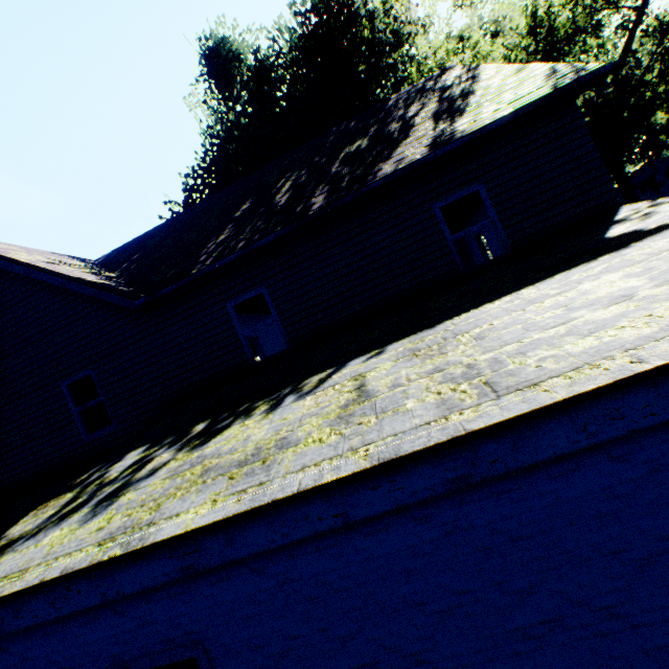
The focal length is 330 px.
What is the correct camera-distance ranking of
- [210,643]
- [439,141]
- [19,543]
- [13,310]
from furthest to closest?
[13,310]
[439,141]
[19,543]
[210,643]

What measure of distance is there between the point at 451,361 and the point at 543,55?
17636mm

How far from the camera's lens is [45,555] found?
9.96 feet

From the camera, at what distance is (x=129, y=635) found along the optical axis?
2697mm

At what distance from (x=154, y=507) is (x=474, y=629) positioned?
8.80ft

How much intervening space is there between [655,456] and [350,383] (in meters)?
2.48

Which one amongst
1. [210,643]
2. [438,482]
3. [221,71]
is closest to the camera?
[438,482]

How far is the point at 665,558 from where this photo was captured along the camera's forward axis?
6.66ft

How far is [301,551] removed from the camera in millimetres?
2416

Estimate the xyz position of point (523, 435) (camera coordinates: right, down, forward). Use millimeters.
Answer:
(1169, 625, 2072)

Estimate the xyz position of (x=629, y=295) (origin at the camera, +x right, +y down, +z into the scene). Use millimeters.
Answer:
(2452, -325, 2777)

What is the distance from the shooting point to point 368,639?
237cm

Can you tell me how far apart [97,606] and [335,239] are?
21.4 ft

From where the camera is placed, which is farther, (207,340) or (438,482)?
(207,340)

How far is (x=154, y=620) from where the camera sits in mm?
2650

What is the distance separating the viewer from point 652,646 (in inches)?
81.3

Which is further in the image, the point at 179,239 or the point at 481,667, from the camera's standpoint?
the point at 179,239

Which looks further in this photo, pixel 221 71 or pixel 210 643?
pixel 221 71

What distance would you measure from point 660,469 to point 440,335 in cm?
222

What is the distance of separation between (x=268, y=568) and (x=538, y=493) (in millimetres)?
1953

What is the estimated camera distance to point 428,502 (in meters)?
2.25

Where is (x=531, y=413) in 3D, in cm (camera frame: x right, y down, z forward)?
(118, 47, 200)

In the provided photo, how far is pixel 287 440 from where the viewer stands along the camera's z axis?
3061mm
